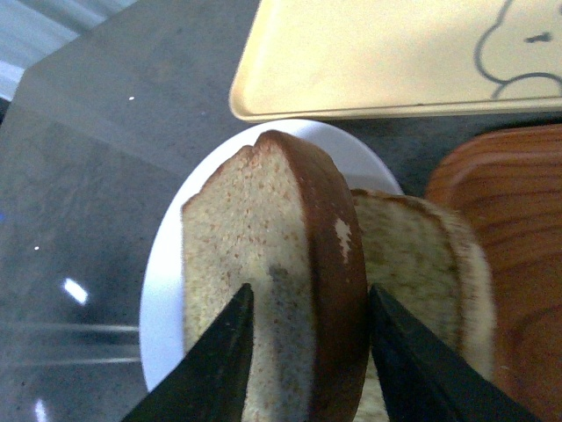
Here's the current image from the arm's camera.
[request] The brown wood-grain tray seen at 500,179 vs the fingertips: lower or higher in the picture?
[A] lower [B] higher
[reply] [B] higher
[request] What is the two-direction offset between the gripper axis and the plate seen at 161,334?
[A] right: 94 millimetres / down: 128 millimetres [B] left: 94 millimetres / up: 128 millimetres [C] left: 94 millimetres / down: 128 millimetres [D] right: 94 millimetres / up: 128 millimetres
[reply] [C] left: 94 millimetres / down: 128 millimetres
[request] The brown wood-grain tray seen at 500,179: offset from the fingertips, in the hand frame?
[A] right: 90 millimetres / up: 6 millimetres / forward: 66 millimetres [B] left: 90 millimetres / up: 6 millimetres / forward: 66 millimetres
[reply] [A] right: 90 millimetres / up: 6 millimetres / forward: 66 millimetres
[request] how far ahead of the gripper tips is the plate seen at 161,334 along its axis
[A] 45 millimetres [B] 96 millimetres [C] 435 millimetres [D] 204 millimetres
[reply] [B] 96 millimetres
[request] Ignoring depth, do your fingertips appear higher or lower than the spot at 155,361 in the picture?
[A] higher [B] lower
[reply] [A] higher
